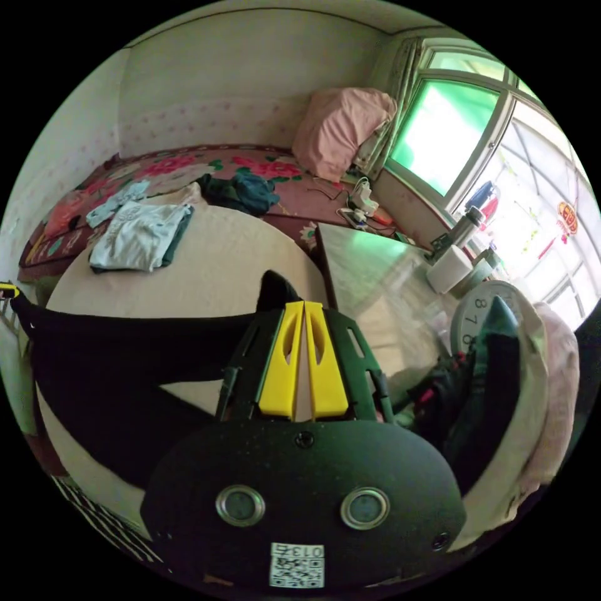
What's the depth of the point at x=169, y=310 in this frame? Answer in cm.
~33 cm.
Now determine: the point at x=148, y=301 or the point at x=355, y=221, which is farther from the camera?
The point at x=355, y=221.
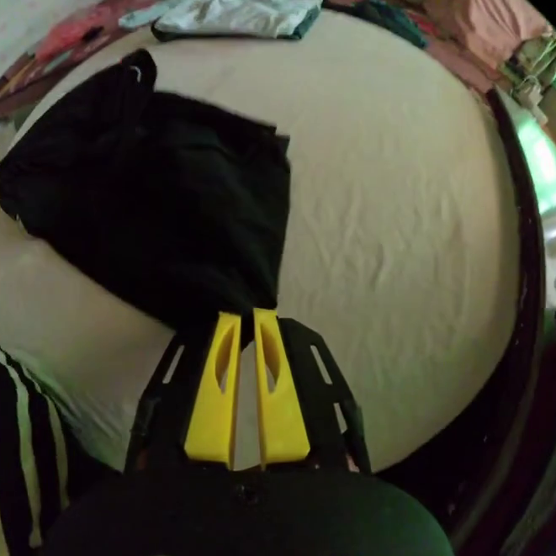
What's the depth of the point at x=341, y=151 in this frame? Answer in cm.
~26 cm.
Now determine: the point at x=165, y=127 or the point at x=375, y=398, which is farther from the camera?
The point at x=165, y=127.
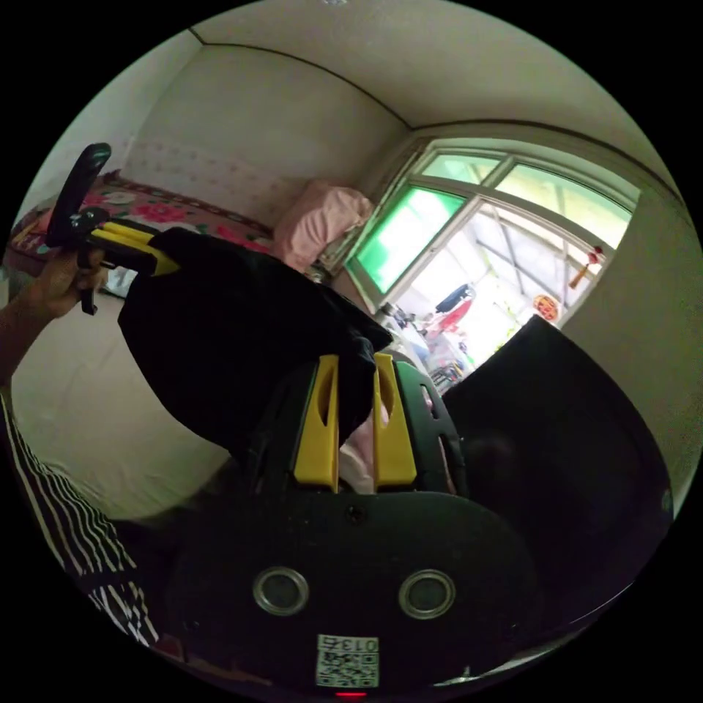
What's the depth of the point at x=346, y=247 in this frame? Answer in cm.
~181 cm.
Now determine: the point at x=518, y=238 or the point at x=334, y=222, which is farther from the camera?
The point at x=518, y=238.
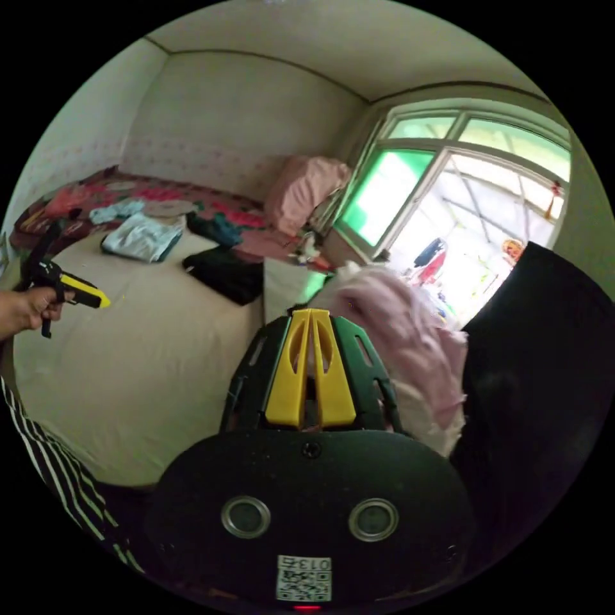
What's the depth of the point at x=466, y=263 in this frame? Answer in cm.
~278 cm.
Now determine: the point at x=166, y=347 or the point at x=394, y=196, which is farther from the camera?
The point at x=394, y=196.
